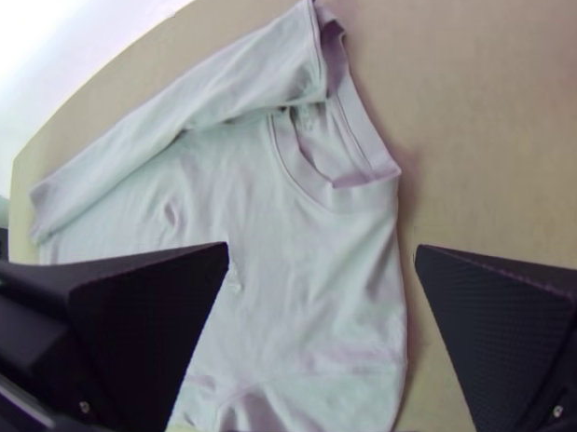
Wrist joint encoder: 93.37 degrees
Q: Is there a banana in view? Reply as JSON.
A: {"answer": "no"}
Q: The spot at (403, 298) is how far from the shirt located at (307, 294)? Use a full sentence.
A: Measured point to point, the shirt located at (307, 294) and the spot at (403, 298) are 7.6 centimeters apart.
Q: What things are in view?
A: A pale shirt, a tan surface, dark gripper fingers
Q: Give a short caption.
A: Gripper above a partly folded shirt
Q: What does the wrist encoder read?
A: The wrist joint encoder reads 93.37 degrees.
